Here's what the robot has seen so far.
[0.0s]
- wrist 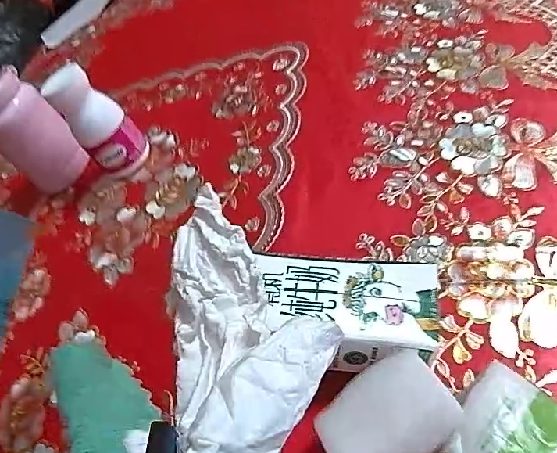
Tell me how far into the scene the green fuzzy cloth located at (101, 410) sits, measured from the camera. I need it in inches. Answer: 8.7 inches
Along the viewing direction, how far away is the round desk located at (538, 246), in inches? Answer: 10.0 inches
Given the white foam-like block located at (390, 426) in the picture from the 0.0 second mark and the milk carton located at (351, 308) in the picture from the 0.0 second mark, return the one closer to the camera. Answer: The white foam-like block
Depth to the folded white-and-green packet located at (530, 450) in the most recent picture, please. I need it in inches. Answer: 6.8 inches
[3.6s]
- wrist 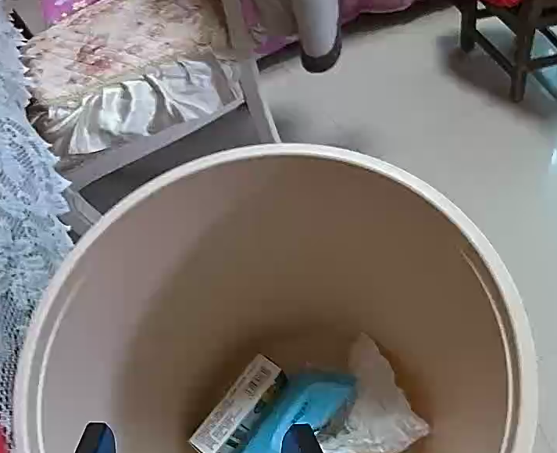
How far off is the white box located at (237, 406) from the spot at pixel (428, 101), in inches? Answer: 42.3 inches
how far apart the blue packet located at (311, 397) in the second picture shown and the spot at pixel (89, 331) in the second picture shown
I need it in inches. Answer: 8.2 inches
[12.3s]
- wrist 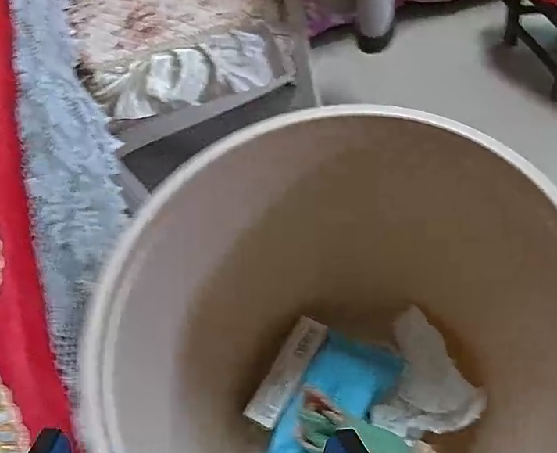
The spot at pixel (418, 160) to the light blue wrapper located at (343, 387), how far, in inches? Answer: 8.1 inches
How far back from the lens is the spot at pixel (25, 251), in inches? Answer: 9.3 inches
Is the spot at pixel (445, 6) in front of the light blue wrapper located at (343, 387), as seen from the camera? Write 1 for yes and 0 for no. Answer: 0
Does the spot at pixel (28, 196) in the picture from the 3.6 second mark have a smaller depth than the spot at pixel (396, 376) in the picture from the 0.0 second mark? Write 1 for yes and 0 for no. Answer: 0
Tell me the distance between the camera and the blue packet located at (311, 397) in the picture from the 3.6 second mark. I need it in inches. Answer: 15.8 inches
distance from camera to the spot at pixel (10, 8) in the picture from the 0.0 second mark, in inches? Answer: 36.3 inches
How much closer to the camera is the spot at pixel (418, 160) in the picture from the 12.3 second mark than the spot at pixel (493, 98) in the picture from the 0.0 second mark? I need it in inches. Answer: 2.5 inches
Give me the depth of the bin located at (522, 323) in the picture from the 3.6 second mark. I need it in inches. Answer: 8.0 inches
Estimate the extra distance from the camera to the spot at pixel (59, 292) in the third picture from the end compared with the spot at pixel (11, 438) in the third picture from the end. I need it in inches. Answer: 2.9 inches
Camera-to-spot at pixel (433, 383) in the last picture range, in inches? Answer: 14.8 inches
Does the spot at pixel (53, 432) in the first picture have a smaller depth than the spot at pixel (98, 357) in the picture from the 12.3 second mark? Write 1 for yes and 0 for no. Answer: 0
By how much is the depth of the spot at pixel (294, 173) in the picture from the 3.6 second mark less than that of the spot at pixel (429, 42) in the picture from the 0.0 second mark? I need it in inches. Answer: 4.6 inches
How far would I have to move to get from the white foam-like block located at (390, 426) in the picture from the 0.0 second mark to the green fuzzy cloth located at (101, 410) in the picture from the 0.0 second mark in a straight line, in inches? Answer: 5.6 inches
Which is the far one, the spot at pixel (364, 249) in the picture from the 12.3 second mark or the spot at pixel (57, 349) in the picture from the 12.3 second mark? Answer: The spot at pixel (364, 249) in the picture from the 12.3 second mark
